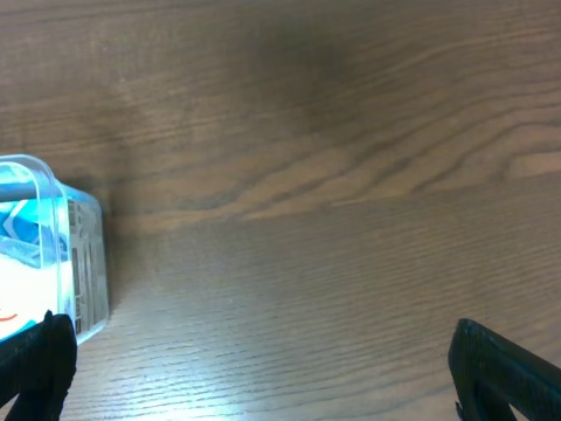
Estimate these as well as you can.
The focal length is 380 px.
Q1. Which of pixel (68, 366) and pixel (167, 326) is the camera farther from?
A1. pixel (167, 326)

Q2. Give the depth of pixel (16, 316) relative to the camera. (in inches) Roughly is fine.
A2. 10

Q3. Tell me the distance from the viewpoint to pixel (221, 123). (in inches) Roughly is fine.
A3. 12

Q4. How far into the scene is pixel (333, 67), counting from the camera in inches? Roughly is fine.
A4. 13

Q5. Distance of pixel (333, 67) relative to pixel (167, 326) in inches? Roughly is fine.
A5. 10

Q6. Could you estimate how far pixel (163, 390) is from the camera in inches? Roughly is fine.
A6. 12

